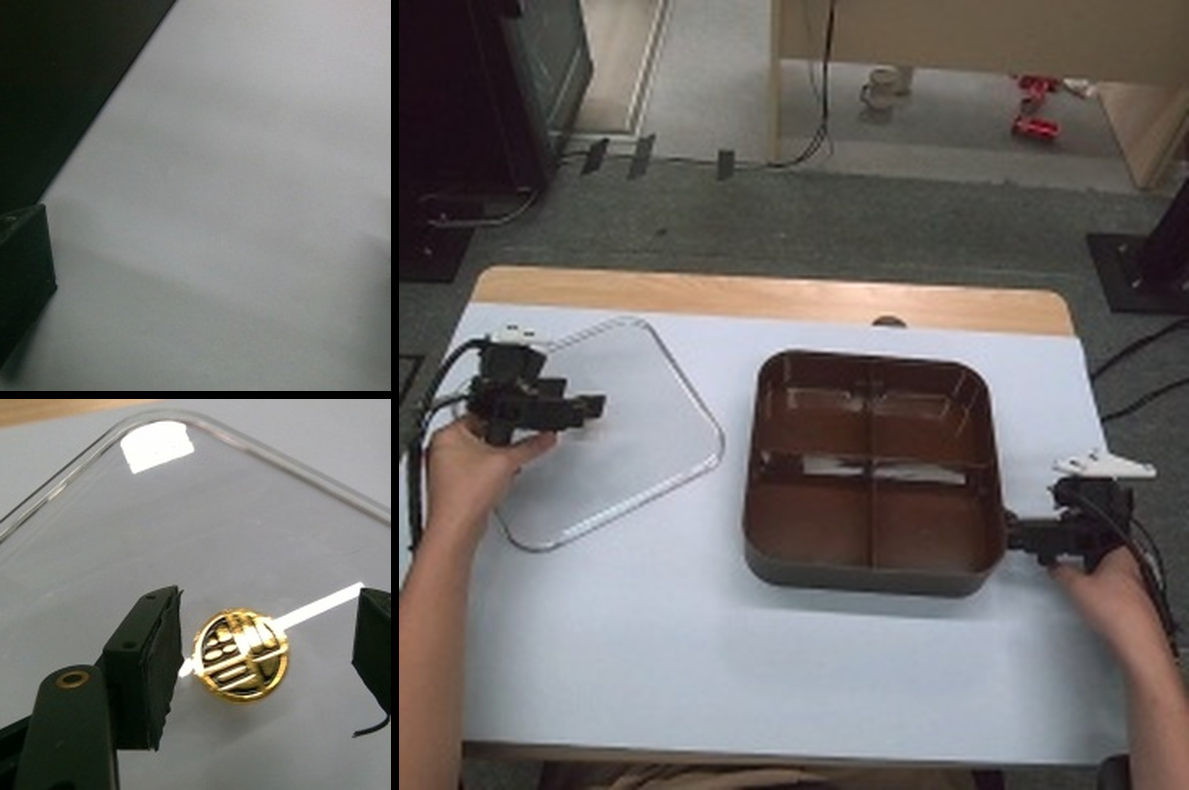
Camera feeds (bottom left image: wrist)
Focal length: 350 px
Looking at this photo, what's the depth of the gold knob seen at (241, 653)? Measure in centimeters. ~12.8 cm
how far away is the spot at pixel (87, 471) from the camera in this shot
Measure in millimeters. ~197 mm
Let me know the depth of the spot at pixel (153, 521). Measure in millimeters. ~183 mm
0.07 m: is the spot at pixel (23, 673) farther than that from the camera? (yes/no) yes
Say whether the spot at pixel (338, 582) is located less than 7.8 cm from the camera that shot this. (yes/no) no
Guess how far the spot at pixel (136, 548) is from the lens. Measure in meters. ~0.176 m
